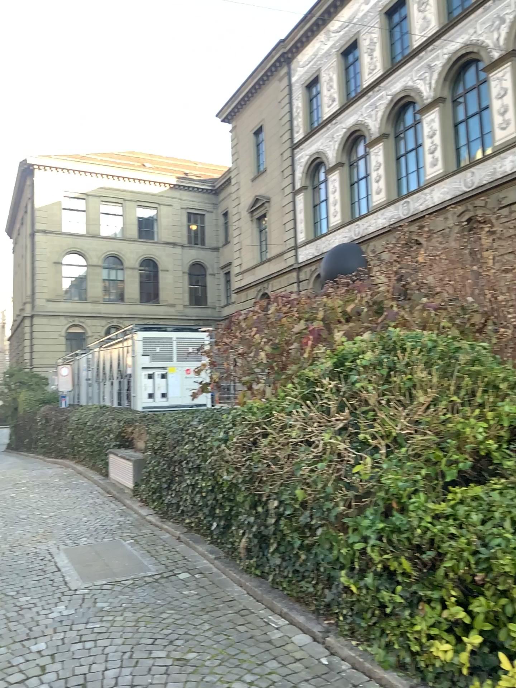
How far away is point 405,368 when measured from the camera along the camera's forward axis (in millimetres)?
4000

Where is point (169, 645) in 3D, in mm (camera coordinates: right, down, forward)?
(-558, 1967, 3643)

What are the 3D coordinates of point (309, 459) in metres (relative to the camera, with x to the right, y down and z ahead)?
(0.39, 0.91, 4.22)

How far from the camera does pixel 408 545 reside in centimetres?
319

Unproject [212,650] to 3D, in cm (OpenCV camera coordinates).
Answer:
(-28, 195, 356)

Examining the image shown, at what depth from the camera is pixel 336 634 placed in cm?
360

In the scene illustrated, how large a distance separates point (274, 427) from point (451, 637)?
7.11 ft

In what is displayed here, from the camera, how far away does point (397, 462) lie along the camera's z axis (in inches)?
139

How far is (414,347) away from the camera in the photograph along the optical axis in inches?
162

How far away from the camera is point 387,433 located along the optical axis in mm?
3814

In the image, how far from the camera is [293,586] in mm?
4172

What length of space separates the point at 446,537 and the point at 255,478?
2.21 m

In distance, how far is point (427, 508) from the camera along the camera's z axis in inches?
126

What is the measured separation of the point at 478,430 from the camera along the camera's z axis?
11.0 ft

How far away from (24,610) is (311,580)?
217cm
